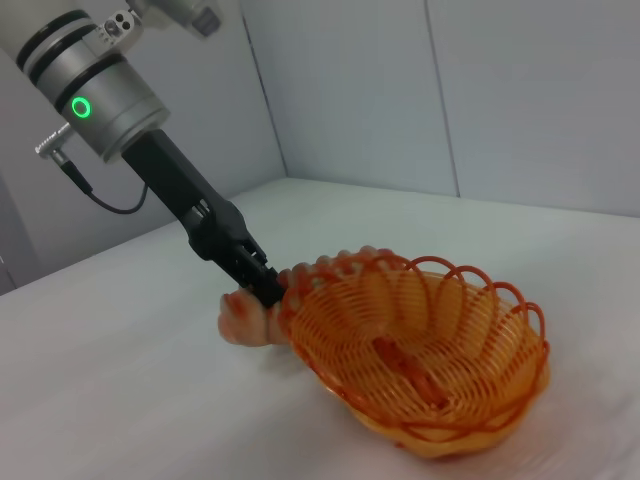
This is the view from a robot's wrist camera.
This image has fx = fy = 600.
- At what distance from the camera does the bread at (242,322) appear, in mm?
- 435 millimetres
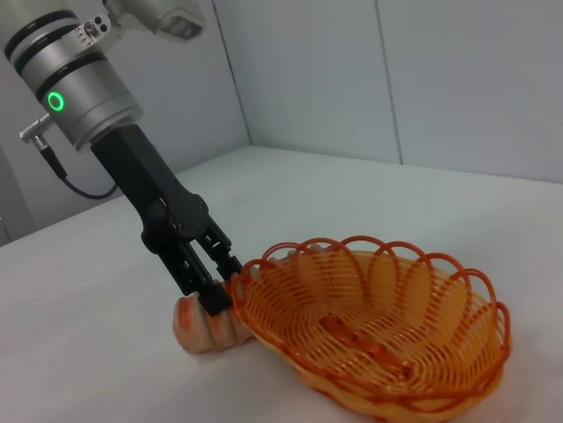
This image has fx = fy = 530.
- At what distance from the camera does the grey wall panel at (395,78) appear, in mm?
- 652 millimetres
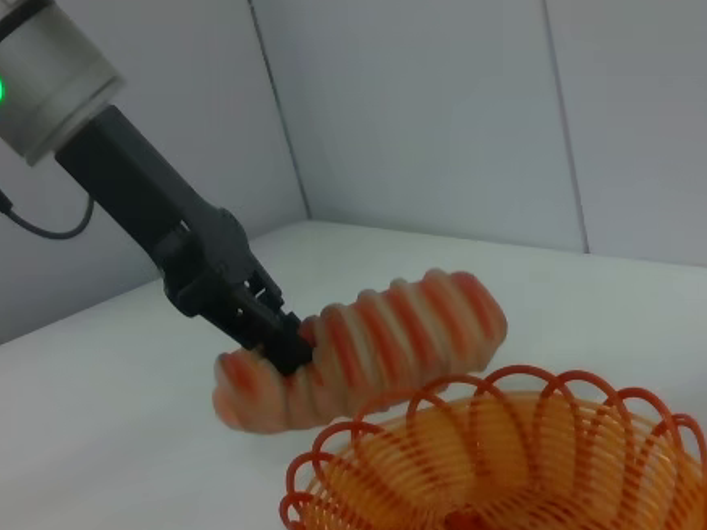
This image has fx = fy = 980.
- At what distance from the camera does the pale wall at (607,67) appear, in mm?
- 626 millimetres
